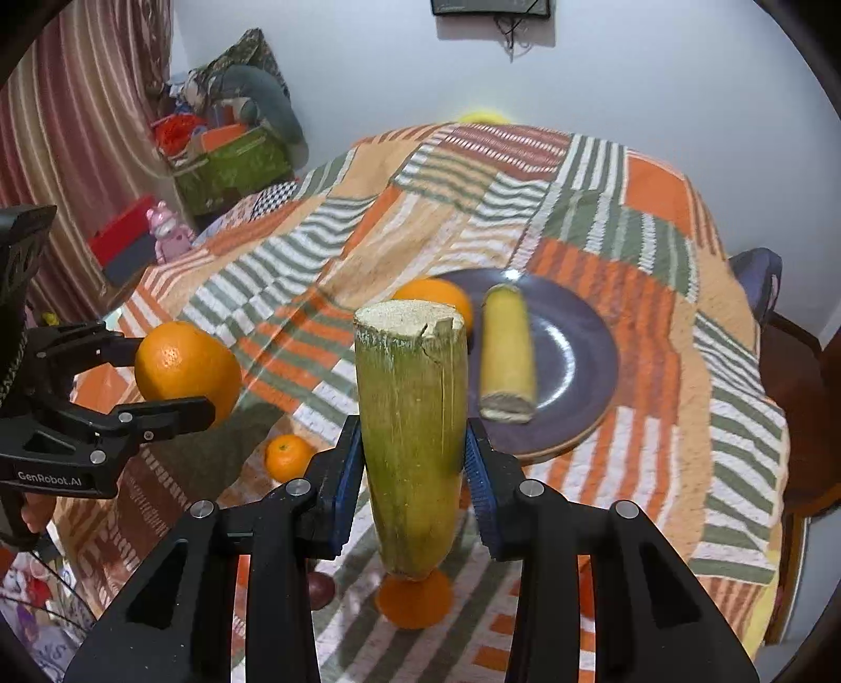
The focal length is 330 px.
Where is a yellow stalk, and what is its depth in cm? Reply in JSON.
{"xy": [508, 352], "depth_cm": 20.3}
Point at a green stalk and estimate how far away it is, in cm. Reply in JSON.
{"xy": [413, 421], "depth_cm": 9.0}
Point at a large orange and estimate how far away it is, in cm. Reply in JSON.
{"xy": [187, 368], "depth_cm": 13.2}
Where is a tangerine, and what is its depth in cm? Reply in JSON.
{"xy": [288, 457], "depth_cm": 18.2}
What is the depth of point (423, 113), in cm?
103.2
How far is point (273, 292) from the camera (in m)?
0.319
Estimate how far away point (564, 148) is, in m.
0.405
